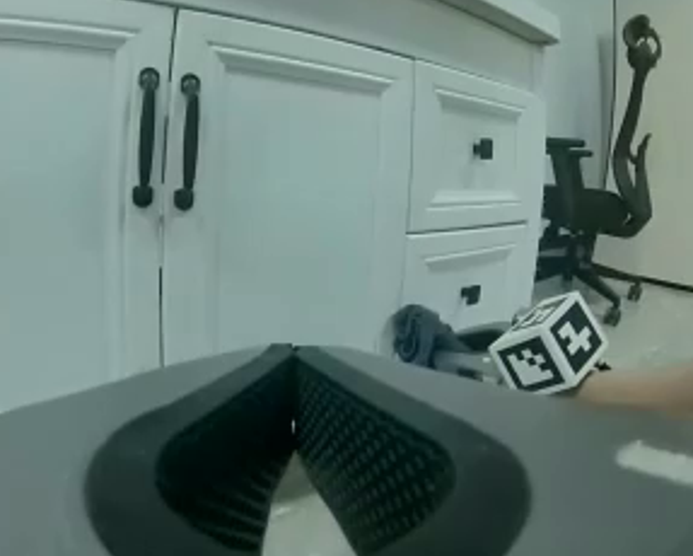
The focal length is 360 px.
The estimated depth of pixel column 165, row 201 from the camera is 287 millimetres.
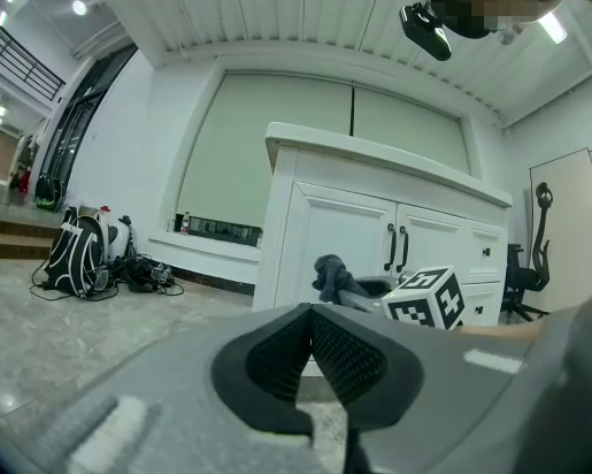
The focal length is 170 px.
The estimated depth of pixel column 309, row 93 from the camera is 1620 millimetres.
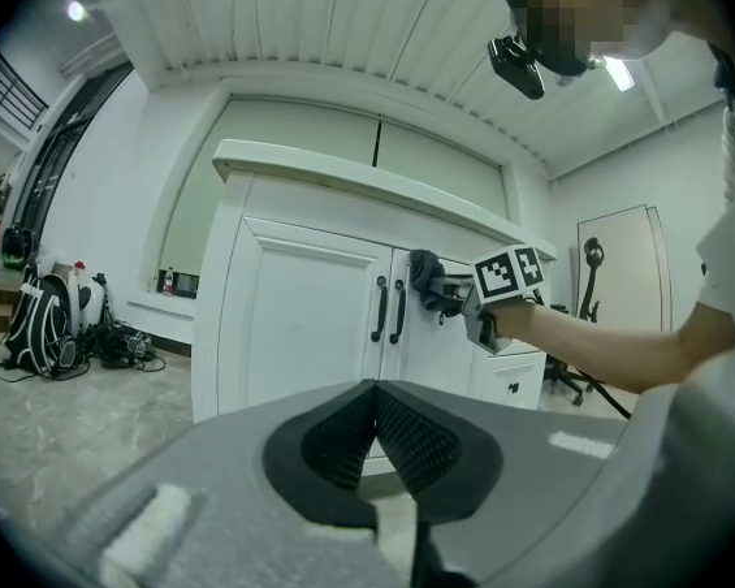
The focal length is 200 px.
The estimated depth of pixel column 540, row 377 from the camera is 518 millimetres.
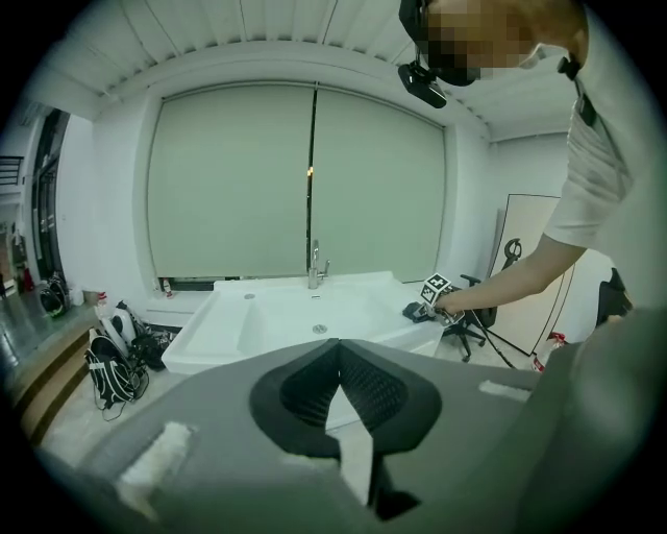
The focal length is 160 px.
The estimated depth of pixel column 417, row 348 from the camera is 565 millimetres.
